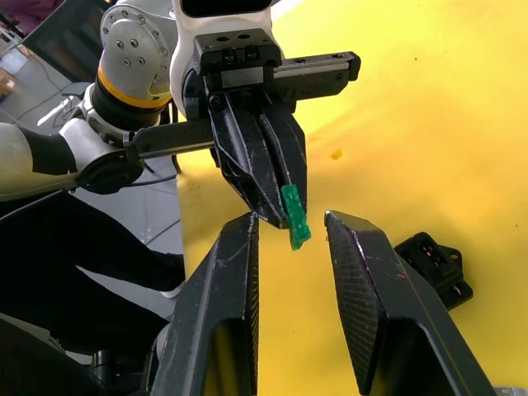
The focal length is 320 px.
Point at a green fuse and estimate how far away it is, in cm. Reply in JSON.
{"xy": [294, 219], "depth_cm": 9.9}
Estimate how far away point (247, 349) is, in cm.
6.1
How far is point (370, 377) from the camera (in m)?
0.065
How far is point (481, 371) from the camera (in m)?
0.054
